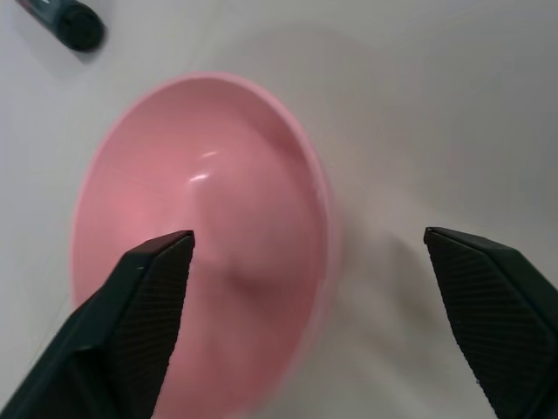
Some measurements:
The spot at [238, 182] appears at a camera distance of 7.2 in.
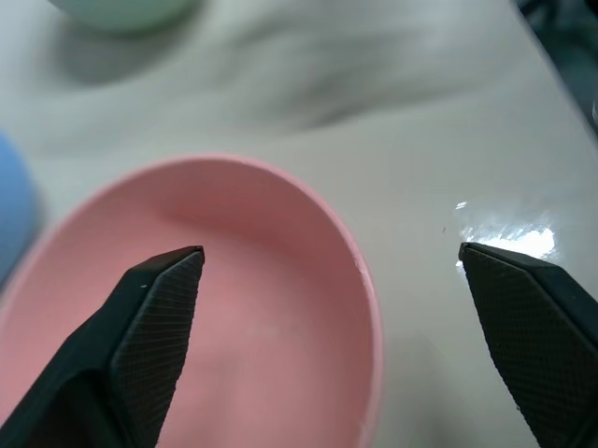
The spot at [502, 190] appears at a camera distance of 6.4 in.
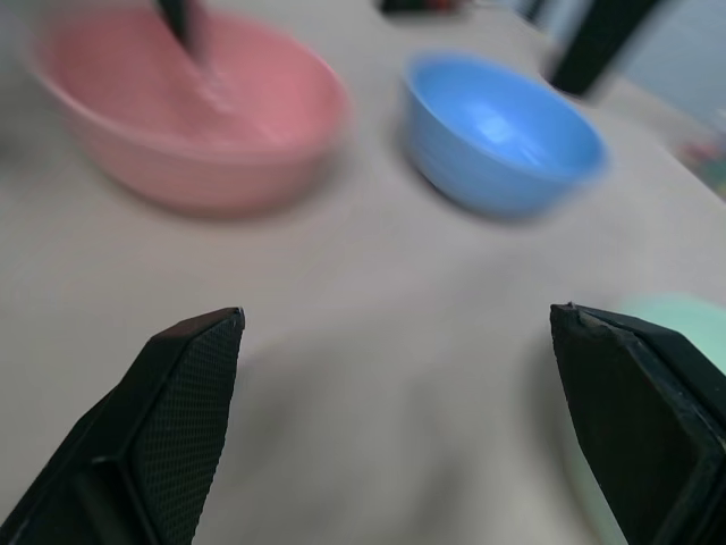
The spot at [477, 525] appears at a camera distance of 6.4 in.
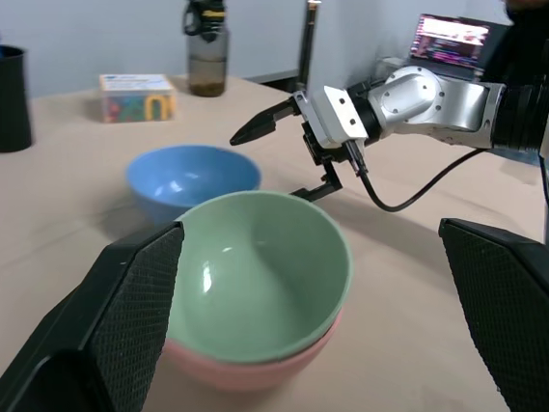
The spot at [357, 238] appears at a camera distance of 15.5 in.
